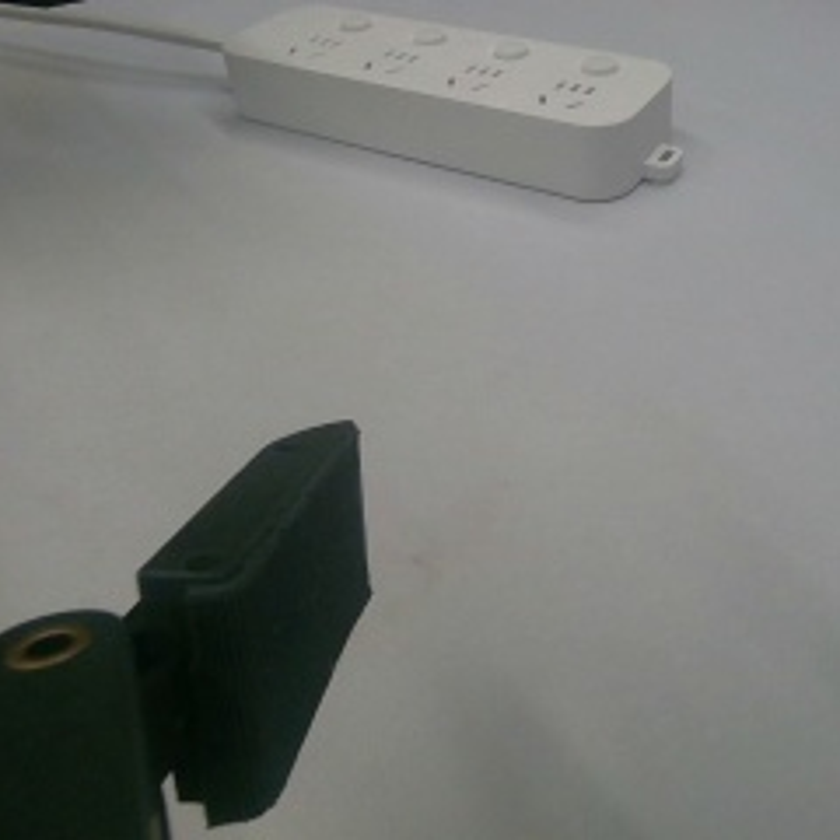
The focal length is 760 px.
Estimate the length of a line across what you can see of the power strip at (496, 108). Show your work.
True size ≈ 19.4 cm
Edges: (229, 62), (670, 139)
Size in pixels = sqrt((670 - 229)^2 + (139 - 62)^2) = 448 px
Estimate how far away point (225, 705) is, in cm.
6.7
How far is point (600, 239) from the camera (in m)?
0.271
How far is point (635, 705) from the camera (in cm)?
15.2
